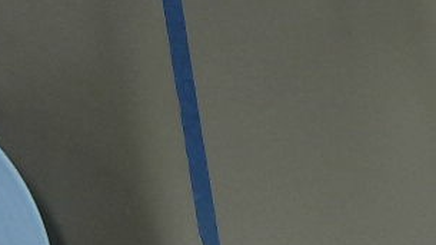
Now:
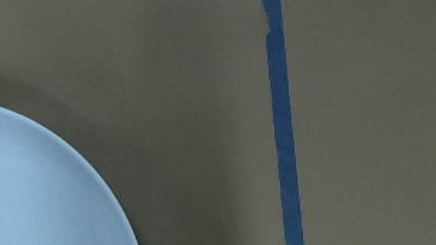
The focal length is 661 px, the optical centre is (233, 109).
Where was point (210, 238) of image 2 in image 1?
[116, 195]
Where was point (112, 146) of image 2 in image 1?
[6, 108]
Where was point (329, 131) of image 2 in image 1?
[230, 77]
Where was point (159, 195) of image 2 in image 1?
[60, 155]
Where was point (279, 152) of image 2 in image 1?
[181, 102]
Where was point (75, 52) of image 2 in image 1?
out of view
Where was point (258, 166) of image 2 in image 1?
[160, 119]
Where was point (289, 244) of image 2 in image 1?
[197, 195]
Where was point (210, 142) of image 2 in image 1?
[109, 97]
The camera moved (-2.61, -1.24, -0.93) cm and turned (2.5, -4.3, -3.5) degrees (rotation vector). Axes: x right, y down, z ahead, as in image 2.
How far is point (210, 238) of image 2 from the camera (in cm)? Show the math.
In image 1: (116, 195)
Lens distortion: small
Without the rotation = (116, 195) rotated by (-2.5, 4.3, 3.5) degrees = (160, 218)
Parallax in x = 160 − 210 = -50 px
Pixels from centre = 160 − 233 = -73 px
Depth = (focal length × move right − pixels from centre × move ahead) ÷ parallax = (661 × (-2.61) − (-73) × (-0.93)) ÷ (-50) = (-1725.21 − 67.89) ÷ (-50) = -1793.1 ÷ (-50) = 35.9 cm
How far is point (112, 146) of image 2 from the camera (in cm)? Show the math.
In image 1: (6, 108)
Lens distortion: small
Without the rotation = (6, 108) rotated by (-2.5, 4.3, 3.5) degrees = (60, 124)
Parallax in x = 60 − 112 = -52 px
Pixels from centre = 60 − 233 = -173 px
Depth = (focal length × move right − pixels from centre × move ahead) ÷ parallax = (661 × (-2.61) − (-173) × (-0.93)) ÷ (-52) = (-1725.21 − 160.89) ÷ (-52) = -1886.1 ÷ (-52) = 36.3 cm
